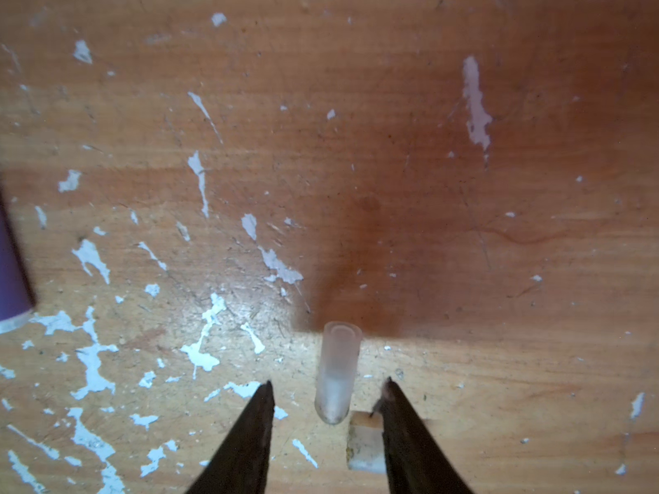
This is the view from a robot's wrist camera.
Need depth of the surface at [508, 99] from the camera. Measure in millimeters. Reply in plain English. The surface at [508, 99] lies at roughly 93 mm from the camera.
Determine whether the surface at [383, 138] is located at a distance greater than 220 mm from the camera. Nope
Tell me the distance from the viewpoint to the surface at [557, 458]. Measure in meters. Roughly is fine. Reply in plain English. Seen from the camera, the surface at [557, 458] lies at a depth of 0.13 m.
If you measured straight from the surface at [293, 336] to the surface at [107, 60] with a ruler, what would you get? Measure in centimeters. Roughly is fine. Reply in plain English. Between the surface at [293, 336] and the surface at [107, 60], the distance is 12 cm.
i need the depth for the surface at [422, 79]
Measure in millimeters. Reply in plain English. The distance between the lens and the surface at [422, 79] is 92 mm.
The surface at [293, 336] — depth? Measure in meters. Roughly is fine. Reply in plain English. Looking through the camera, the surface at [293, 336] is about 0.12 m away.
